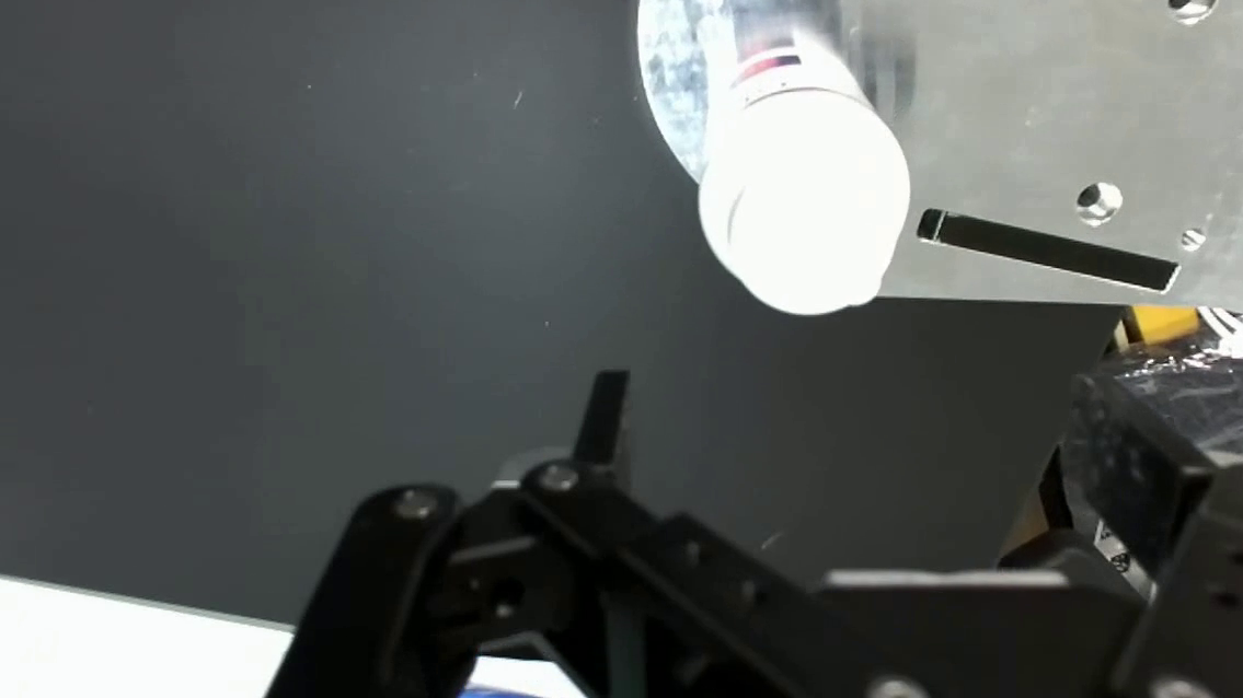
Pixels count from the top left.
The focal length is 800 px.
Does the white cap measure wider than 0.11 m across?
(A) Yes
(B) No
(B) No

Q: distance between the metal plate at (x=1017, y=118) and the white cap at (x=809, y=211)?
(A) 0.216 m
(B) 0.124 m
(B) 0.124 m

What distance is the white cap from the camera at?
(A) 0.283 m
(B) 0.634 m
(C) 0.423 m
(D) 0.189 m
(D) 0.189 m

